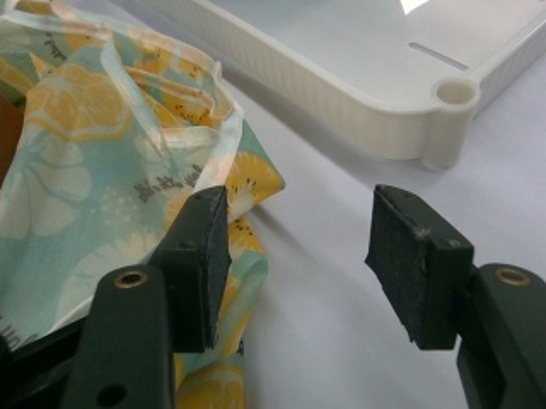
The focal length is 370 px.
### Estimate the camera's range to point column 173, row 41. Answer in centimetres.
19.4 centimetres

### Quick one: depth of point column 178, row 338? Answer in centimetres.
7.5 centimetres

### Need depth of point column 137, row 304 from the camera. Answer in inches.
2.4 inches

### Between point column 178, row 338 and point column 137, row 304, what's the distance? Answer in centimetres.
1.7 centimetres

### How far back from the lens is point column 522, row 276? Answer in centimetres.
6.8 centimetres

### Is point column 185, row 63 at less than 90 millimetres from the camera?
no

